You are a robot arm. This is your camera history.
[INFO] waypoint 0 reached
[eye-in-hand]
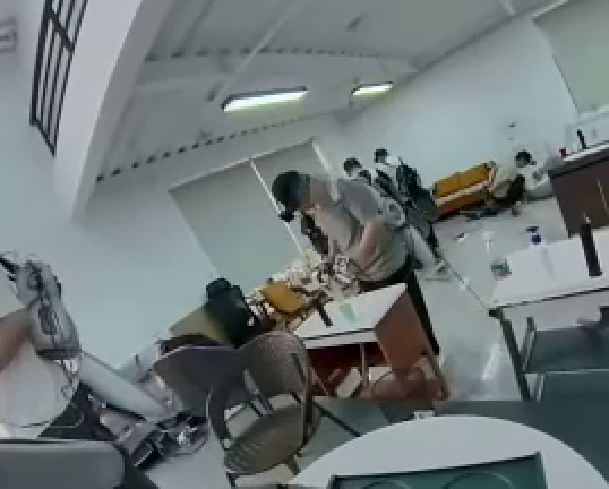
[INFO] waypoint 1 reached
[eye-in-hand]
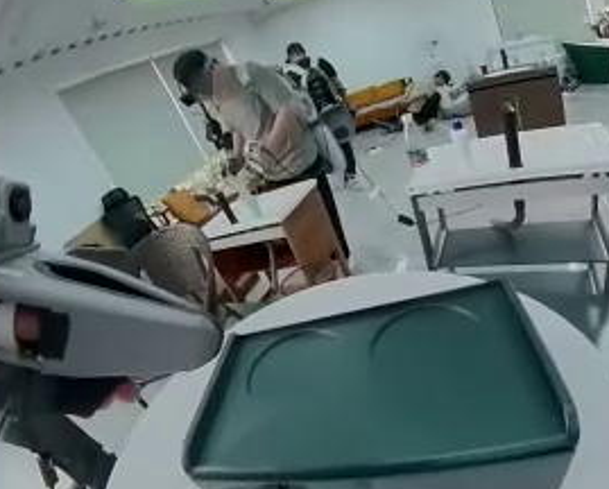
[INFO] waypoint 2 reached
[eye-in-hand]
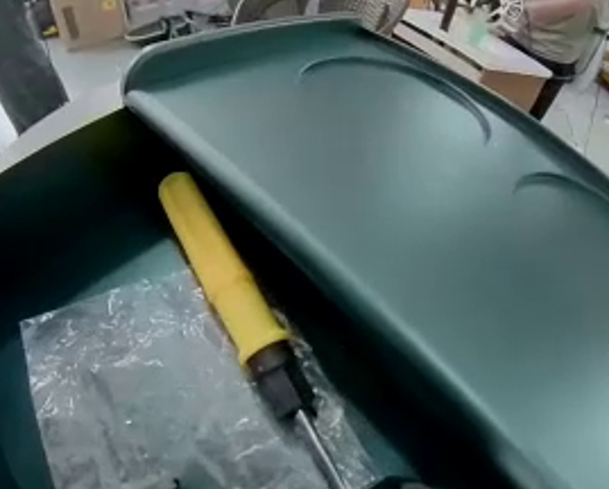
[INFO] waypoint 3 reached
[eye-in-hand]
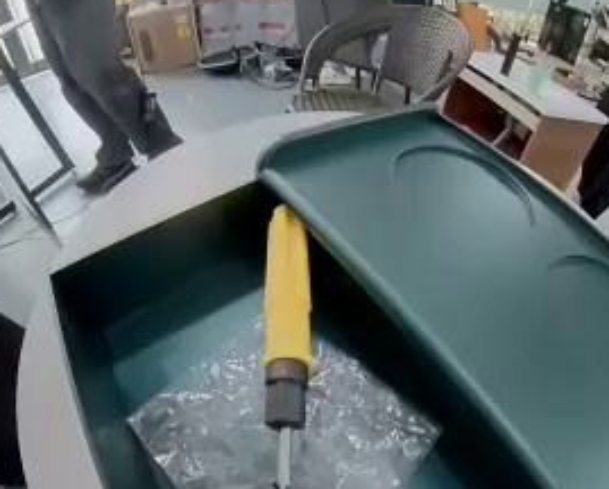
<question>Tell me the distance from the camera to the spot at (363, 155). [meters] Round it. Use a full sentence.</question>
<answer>By my estimate, the spot at (363, 155) is 0.2 m from the camera.</answer>
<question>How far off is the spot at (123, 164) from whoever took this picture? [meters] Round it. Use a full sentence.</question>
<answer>The z-distance from the camera to the spot at (123, 164) is 1.5 m.</answer>
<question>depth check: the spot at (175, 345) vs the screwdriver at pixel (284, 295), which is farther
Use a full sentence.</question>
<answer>In terms of distance to the camera, between the spot at (175, 345) and the screwdriver at pixel (284, 295) the larger belongs to the spot at (175, 345).</answer>
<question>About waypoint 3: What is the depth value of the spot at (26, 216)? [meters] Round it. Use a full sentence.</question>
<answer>The estimated depth of the spot at (26, 216) from the camera is 1.3 m.</answer>
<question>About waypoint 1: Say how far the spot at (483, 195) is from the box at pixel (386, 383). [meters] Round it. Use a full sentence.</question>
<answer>The 3D distance between the spot at (483, 195) and the box at pixel (386, 383) comes to 1.0 m.</answer>
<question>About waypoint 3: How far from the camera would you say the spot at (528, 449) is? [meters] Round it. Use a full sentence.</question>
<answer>The spot at (528, 449) is at a depth of 0.1 m.</answer>
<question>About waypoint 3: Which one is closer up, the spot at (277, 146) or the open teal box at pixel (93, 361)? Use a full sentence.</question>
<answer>Of the spot at (277, 146) and the open teal box at pixel (93, 361), nearest the camera position is the open teal box at pixel (93, 361).</answer>
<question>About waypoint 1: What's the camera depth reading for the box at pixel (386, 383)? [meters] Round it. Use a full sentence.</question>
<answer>The depth of the box at pixel (386, 383) is 0.2 m.</answer>
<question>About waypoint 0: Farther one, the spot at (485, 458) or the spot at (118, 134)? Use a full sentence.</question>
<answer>Of the spot at (485, 458) and the spot at (118, 134), the one sitting further away is the spot at (118, 134).</answer>
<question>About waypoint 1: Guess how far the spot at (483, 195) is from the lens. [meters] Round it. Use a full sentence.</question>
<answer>From where the picture was taken, the spot at (483, 195) is about 1.1 m away.</answer>
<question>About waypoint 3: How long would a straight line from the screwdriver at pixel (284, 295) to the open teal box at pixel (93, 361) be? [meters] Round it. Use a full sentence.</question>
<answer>The 3D distance between the screwdriver at pixel (284, 295) and the open teal box at pixel (93, 361) comes to 0.1 m.</answer>
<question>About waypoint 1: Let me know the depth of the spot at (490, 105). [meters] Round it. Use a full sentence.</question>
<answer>By my estimate, the spot at (490, 105) is 2.7 m from the camera.</answer>
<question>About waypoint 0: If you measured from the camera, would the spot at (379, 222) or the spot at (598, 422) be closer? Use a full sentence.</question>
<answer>Out of the spot at (379, 222) and the spot at (598, 422), closest to the camera is the spot at (598, 422).</answer>
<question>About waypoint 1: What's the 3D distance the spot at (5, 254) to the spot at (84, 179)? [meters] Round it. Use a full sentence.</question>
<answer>In the real scene, the spot at (5, 254) and the spot at (84, 179) are separated by 4.0 m, point to point.</answer>
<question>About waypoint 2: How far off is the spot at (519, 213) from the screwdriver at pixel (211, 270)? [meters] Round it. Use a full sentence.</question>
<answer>The vector from the screwdriver at pixel (211, 270) to the spot at (519, 213) has a length of 0.1 m.</answer>
